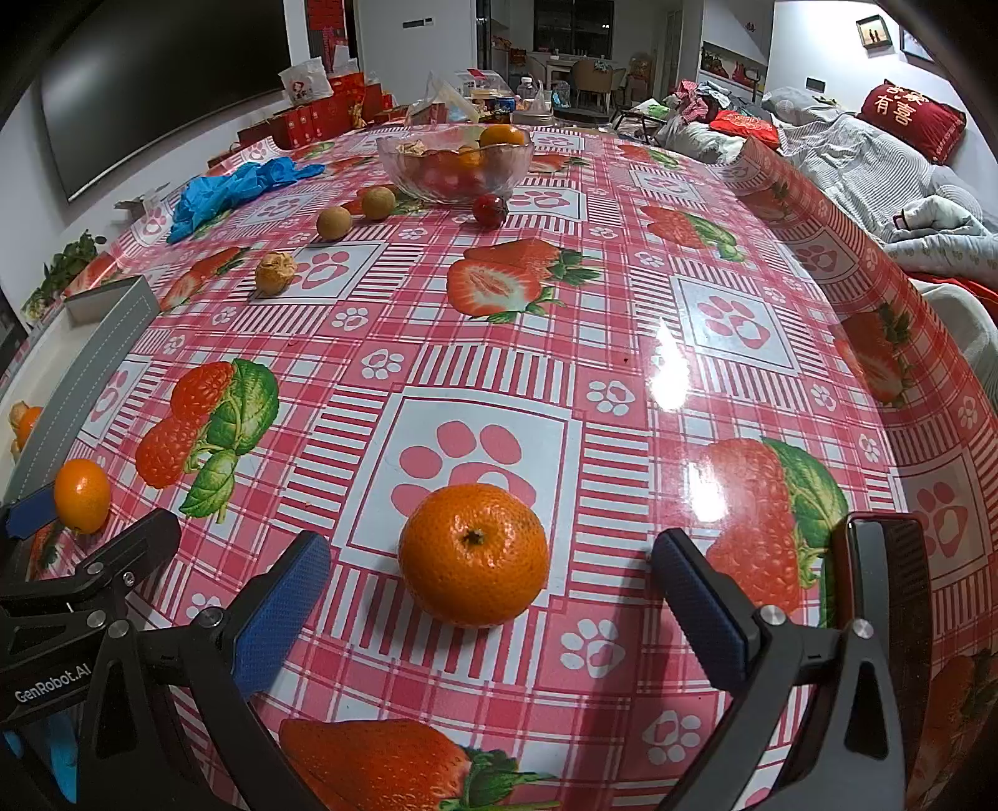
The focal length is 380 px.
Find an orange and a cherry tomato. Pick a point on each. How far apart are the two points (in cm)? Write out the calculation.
Orange: pixel (473, 547), depth: about 8.3 cm
Cherry tomato: pixel (490, 209), depth: about 22.3 cm
Difference in the image plane: about 16.9 cm
Depth difference = 22.3 - 8.3 = 14.0 cm
Straight-line distance = sqrt(difference in the image plane^2 + depth difference^2) = sqrt(16.9^2 + 14.0^2) = 21.9 cm
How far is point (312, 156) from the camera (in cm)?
43.3
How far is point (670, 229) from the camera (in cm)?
24.7
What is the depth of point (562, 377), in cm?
15.5
